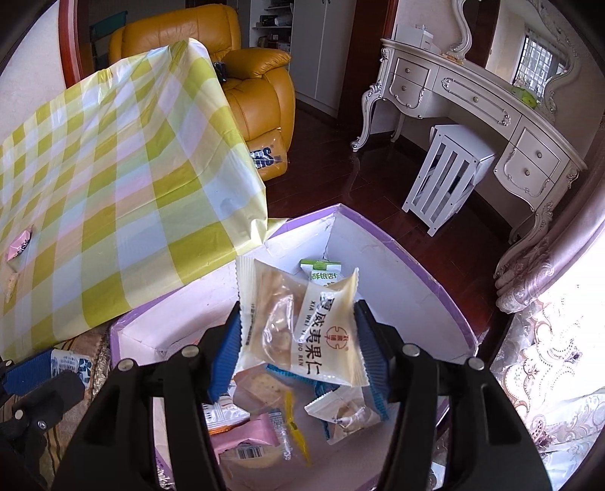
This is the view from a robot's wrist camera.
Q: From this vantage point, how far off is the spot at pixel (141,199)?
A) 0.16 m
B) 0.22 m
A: B
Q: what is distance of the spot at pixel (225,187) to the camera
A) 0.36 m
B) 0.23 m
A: B
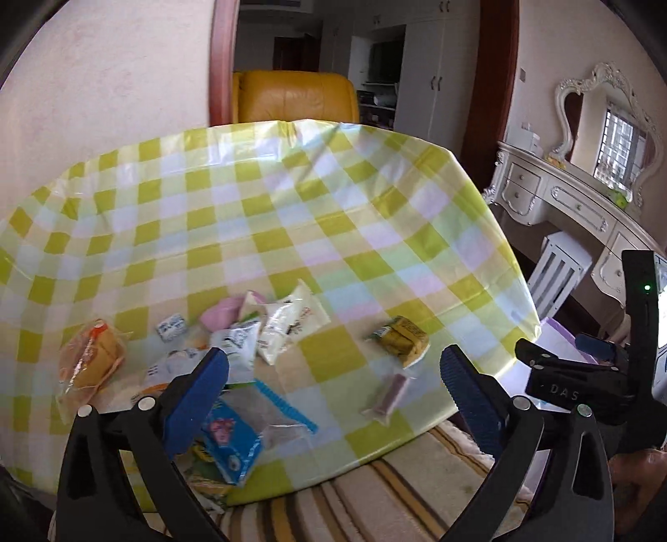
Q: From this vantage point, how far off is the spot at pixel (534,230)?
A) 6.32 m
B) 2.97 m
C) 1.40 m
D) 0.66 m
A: C
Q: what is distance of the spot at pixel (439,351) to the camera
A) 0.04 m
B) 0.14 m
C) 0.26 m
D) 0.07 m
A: C
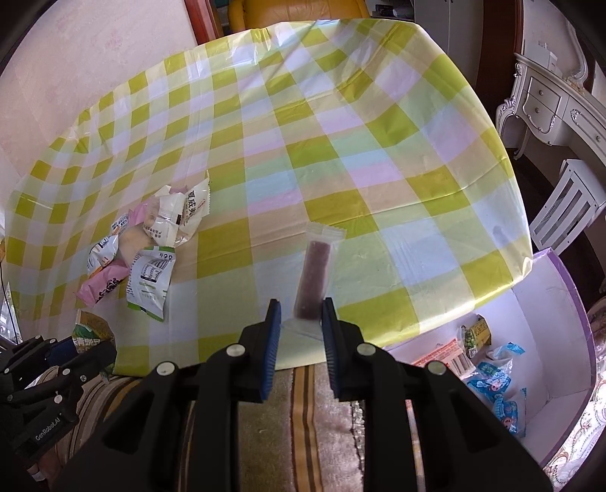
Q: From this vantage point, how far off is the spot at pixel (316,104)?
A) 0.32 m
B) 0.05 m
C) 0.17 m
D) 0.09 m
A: A
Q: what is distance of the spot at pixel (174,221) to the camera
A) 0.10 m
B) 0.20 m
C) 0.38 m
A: B
